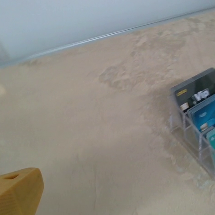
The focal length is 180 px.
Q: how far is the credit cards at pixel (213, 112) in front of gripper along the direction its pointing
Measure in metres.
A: Roughly 0.151 metres ahead of the tips.
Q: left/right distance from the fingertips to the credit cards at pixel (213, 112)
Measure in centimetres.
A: From here, 11.9 centimetres right.
